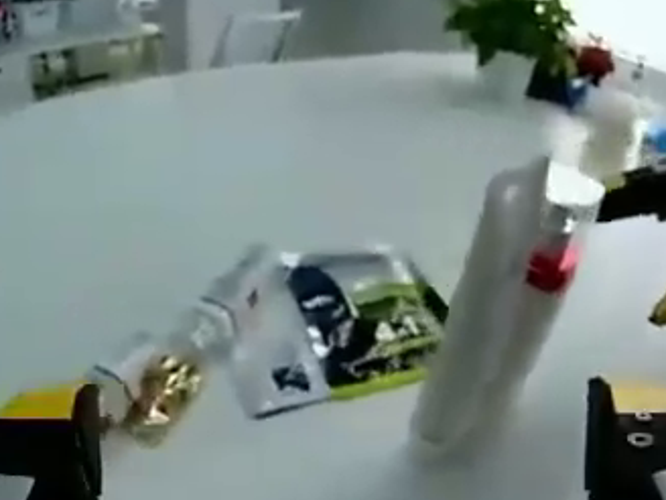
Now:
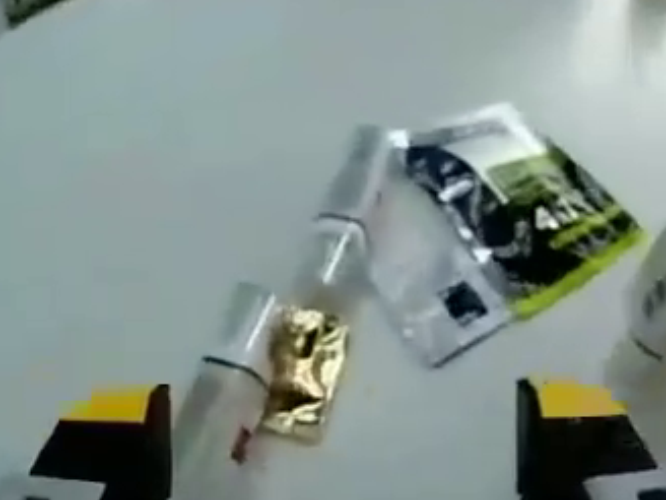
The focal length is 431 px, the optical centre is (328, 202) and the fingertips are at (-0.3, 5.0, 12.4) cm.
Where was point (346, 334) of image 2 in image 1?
[199, 381]
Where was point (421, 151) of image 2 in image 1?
[304, 270]
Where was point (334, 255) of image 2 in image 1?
[203, 327]
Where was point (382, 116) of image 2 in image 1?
[289, 238]
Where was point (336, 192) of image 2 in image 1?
[219, 285]
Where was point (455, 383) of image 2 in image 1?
[267, 431]
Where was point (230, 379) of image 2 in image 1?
[111, 387]
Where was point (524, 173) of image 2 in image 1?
[383, 297]
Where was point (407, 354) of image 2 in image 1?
[238, 404]
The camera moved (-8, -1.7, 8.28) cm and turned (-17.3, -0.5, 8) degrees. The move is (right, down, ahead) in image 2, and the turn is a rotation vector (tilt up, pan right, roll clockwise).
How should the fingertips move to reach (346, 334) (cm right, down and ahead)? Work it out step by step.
Match in image 1: (199, 381)
Lens distortion: too large to triangulate
Depth ~ 20.3 cm
Right of the camera ~ 0.9 cm
Down from the camera ~ 6.4 cm
Offset = (right, down, depth) - fingertips = (0.9, 6.4, 20.3) - (-0.3, 5.0, 12.4) = (1.2, 1.4, 7.9) cm
Between the fingers? no
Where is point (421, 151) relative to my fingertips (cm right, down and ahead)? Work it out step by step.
Match in image 1: (304, 270)
Lens distortion: small
Without the rotation = (304, 270) rotated by (17.3, 0.5, -8) degrees = (308, 142)
Parallax in x = 308 - 421 = -113 px
Pixels from centre = 308 - 328 = -20 px
Depth = (focal length * move right - pixels from centre * move ahead) / parallax = (431 * (-8) - (-20) * 8.28) / (-113) = (-3448 - (-165.6)) / (-113) = -3282.4 / (-113) = 29.0 cm
Right of the camera ~ 6.4 cm
Down from the camera ~ -3.5 cm
Offset = (right, down, depth) - fingertips = (6.4, -3.5, 29.0) - (-0.3, 5.0, 12.4) = (6.7, -8.5, 16.6) cm
Between the fingers? no
